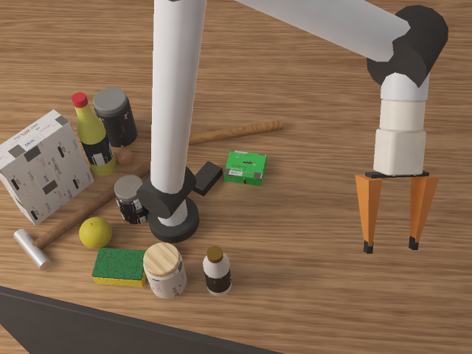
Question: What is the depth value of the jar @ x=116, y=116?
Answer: It's roughly 48.4 in from the lens.

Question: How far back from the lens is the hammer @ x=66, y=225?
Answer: About 45.5 in from the camera.

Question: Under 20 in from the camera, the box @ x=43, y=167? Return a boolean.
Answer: false

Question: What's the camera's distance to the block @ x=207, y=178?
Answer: The depth is 48.0 in.

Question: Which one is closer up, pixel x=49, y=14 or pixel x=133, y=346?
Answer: pixel x=133, y=346

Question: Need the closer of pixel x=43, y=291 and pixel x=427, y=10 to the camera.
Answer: Pixel x=427, y=10 is closer to the camera.

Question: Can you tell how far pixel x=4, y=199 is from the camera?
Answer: About 48.6 in.

